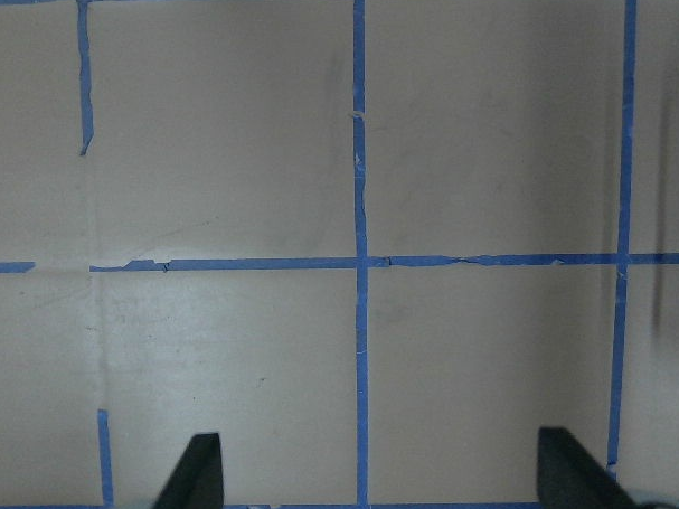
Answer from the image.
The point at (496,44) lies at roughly 46 centimeters from the camera.
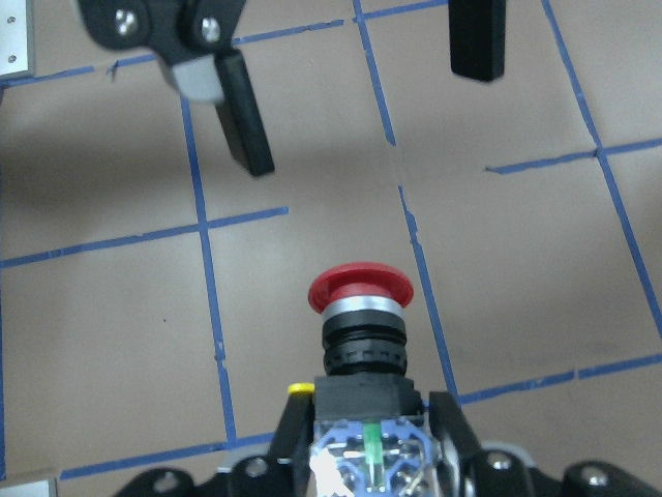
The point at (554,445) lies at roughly 49 centimeters from the camera.
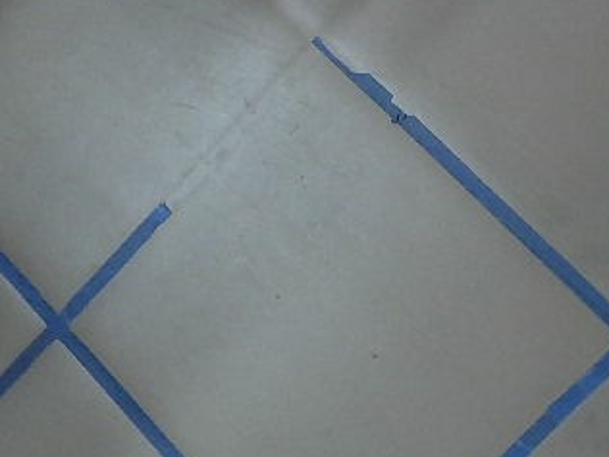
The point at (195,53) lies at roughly 55 centimeters from the camera.
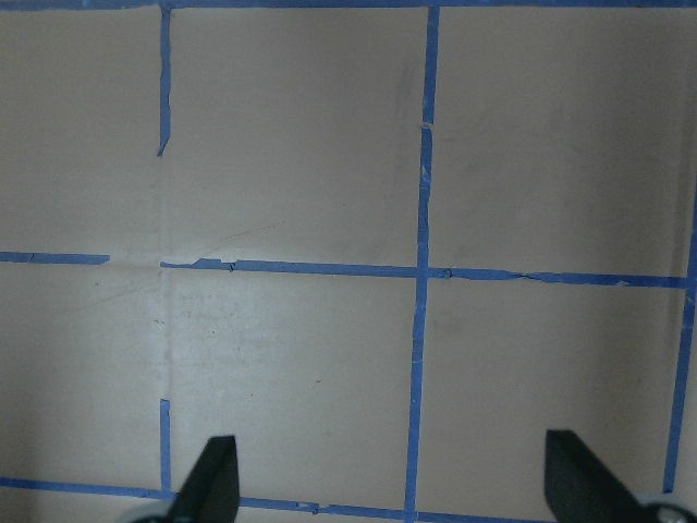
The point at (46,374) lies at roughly 51 centimeters from the camera.
